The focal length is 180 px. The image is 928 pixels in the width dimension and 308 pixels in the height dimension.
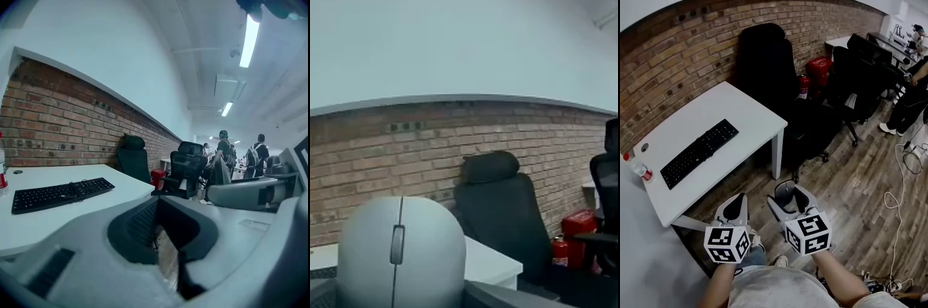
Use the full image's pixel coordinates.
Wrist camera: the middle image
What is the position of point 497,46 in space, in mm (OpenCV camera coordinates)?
(250, -710, 1235)

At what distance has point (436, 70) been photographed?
0.967m

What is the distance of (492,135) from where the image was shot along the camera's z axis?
1.249 metres

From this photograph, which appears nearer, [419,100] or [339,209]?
[339,209]

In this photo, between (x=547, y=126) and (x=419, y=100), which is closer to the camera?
(x=419, y=100)

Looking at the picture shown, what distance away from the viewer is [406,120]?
0.988m

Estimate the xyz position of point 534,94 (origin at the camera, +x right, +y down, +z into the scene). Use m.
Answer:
(0.480, -0.400, 1.306)

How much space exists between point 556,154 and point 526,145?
1.114ft

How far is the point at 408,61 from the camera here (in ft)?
2.950

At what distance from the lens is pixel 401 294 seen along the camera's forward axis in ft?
0.195

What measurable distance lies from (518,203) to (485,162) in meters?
0.286

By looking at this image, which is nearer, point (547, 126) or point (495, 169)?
point (495, 169)

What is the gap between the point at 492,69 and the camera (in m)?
1.162

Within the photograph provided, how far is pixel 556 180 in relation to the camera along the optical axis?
1.500 m

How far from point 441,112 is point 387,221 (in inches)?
41.82

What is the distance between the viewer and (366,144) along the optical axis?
863 mm

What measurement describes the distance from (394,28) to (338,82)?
0.446 meters
